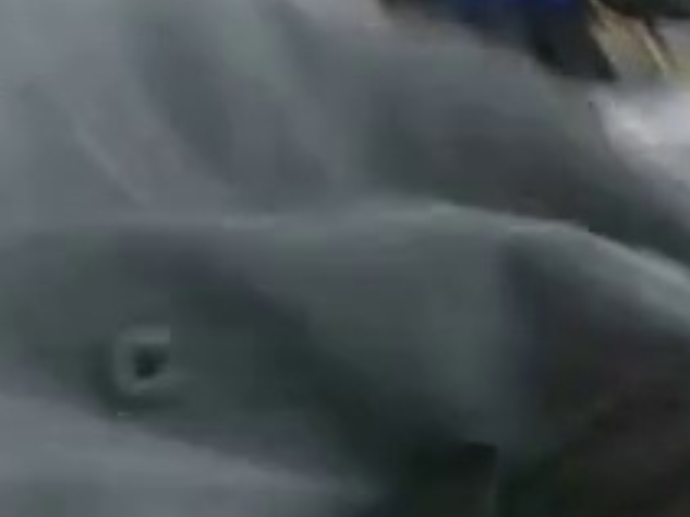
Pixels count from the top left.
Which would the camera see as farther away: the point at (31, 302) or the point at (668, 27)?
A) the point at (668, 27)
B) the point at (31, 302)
A) the point at (668, 27)
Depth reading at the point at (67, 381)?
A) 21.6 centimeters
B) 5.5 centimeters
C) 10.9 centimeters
C) 10.9 centimeters
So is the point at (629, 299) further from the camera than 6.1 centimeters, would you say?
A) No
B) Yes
B) Yes
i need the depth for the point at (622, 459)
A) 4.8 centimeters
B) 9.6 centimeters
B) 9.6 centimeters
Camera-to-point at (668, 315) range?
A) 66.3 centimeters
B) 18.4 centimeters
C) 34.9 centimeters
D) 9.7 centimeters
D) 9.7 centimeters
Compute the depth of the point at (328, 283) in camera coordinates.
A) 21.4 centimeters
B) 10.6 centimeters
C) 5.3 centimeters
B) 10.6 centimeters
